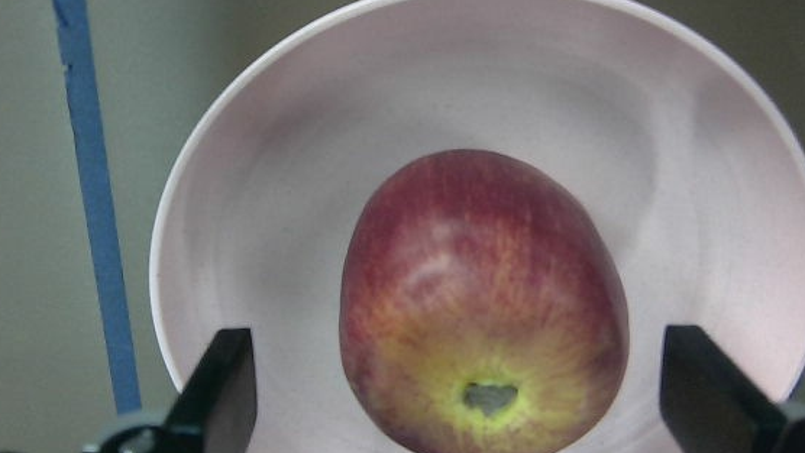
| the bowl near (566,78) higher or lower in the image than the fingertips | Higher. |
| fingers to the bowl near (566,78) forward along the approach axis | 4 cm. |
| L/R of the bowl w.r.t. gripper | Right. |
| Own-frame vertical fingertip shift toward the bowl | Up. |
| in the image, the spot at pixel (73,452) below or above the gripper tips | Below. |
